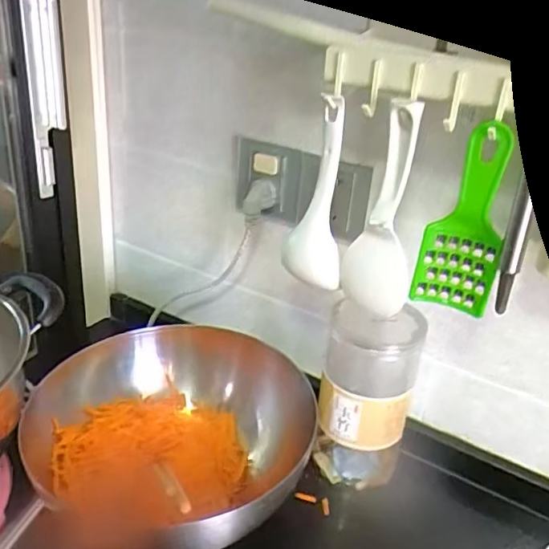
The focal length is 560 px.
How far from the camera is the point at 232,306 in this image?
2.603 ft

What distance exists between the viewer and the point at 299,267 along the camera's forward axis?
0.561m

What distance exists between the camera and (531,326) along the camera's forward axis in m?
0.553

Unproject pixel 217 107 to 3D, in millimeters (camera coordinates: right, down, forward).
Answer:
(-64, -188, 629)

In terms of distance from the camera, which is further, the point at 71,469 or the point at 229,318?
the point at 229,318

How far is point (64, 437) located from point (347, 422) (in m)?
0.292

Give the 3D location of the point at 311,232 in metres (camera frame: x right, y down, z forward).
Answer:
(0.036, -0.041, 0.539)

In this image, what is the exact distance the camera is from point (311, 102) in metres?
0.605

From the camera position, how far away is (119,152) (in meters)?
0.814

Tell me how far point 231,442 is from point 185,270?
26.0 cm

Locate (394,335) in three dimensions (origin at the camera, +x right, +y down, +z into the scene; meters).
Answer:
(0.121, 0.062, 0.562)

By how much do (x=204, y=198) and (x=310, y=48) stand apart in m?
0.243

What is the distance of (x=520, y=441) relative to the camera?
24.06 inches

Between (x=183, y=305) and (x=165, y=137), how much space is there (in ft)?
0.760

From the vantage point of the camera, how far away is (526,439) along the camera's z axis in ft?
1.989

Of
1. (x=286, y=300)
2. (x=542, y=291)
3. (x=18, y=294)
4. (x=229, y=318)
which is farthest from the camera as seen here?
(x=229, y=318)

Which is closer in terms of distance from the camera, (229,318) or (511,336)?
(511,336)

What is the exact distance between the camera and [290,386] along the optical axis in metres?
0.532

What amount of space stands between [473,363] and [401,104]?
11.95 inches

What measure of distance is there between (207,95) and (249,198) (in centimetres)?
12.7

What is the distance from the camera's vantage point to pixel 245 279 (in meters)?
0.738

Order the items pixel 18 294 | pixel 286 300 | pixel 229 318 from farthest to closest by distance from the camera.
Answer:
pixel 229 318 → pixel 286 300 → pixel 18 294

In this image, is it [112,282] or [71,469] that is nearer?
[71,469]
